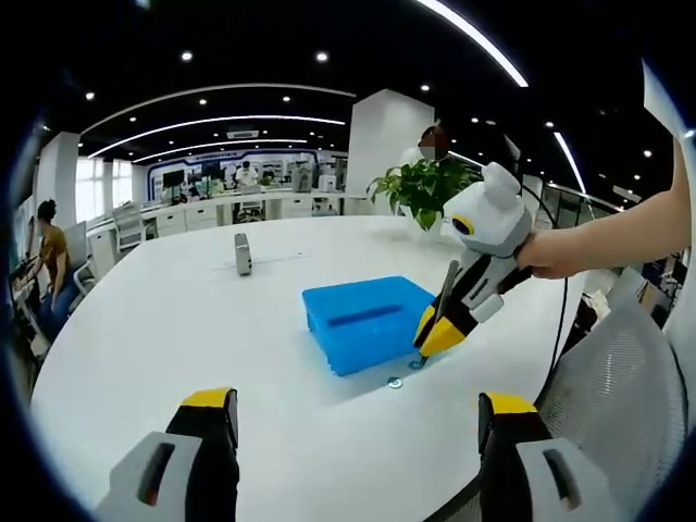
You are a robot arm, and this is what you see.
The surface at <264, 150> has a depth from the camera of 438 cm.
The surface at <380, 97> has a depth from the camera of 235 cm.
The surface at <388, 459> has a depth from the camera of 15 cm.
